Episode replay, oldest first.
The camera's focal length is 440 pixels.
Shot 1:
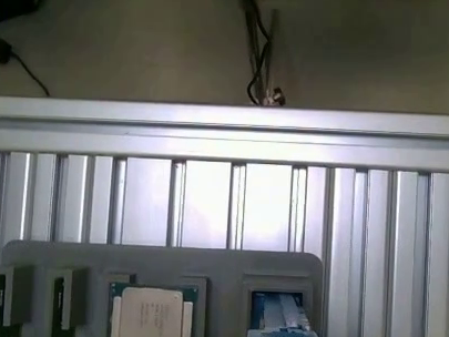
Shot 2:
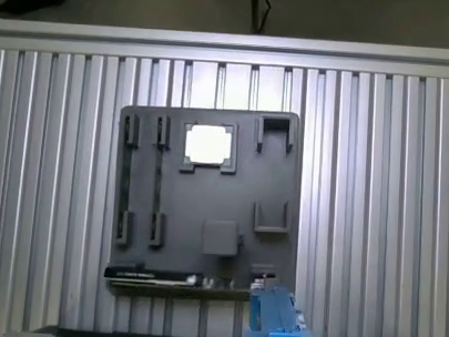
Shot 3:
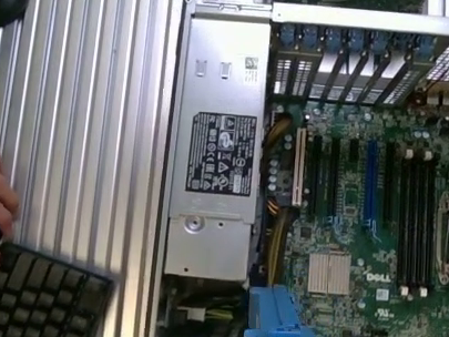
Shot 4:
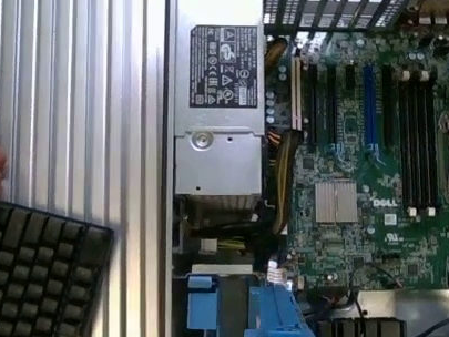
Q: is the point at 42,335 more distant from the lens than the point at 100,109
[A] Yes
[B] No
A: B
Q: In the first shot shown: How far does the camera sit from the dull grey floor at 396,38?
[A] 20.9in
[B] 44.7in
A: B
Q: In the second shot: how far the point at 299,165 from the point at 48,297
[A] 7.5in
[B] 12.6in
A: B
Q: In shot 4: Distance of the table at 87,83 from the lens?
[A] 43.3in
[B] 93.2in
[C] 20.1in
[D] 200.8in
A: C
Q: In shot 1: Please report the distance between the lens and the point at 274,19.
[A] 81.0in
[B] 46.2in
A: B
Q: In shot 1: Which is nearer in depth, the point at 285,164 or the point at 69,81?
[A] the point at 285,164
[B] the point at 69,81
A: A
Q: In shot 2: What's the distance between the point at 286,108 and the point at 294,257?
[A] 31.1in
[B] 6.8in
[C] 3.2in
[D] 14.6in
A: B
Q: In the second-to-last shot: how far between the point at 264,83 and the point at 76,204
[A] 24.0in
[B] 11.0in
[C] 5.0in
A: B
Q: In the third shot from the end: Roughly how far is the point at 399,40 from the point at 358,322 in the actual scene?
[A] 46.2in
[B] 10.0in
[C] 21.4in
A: A
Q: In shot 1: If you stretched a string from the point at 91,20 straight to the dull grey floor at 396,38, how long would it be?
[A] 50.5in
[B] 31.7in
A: B
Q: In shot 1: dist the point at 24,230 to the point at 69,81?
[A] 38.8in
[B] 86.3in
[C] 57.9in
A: A
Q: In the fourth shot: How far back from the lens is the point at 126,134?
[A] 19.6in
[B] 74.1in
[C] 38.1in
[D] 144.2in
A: A
